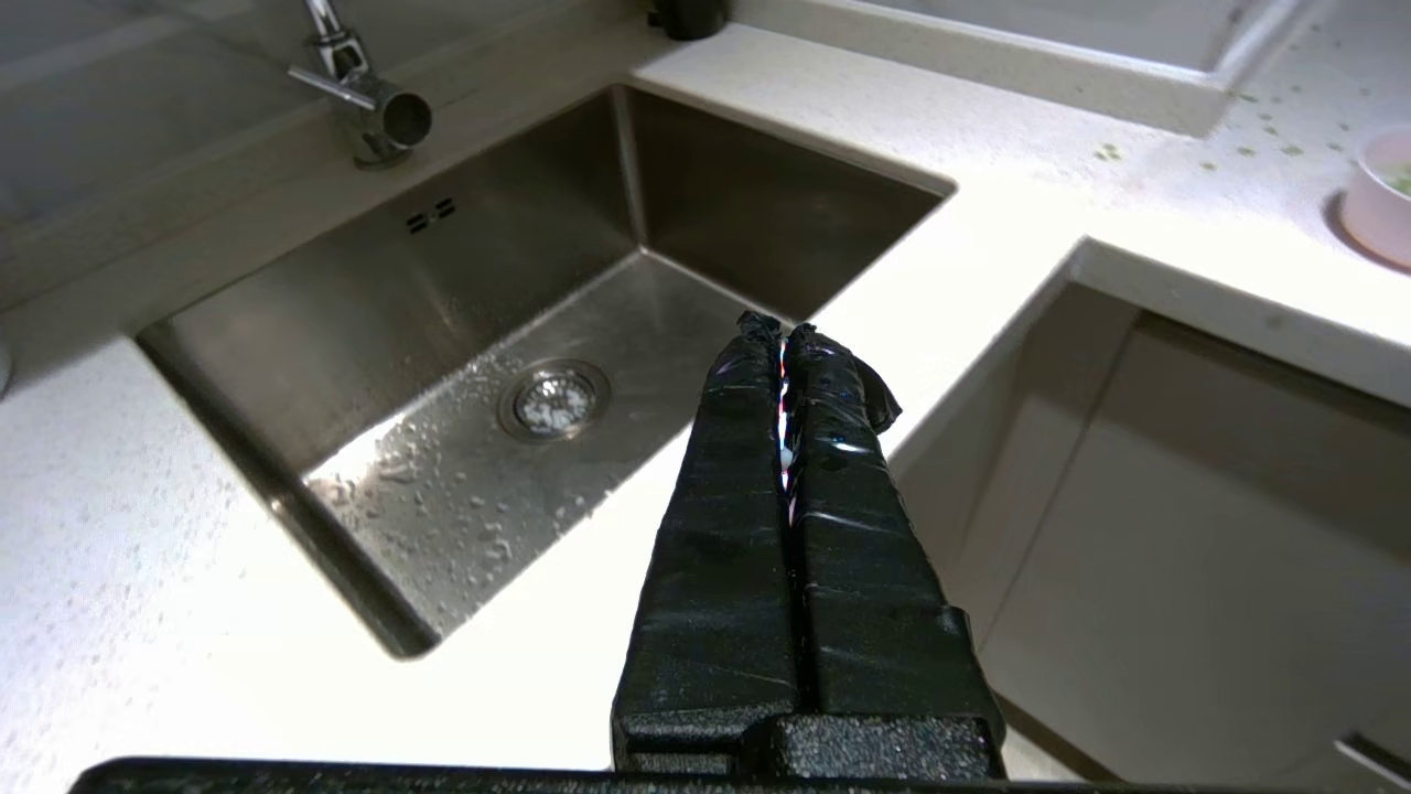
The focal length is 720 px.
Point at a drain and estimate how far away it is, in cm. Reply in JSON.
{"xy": [556, 395], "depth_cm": 75.1}
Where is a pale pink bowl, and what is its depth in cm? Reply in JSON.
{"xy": [1374, 205], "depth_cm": 45.9}
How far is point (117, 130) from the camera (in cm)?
56.3
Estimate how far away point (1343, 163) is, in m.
0.544
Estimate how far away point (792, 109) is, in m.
0.665
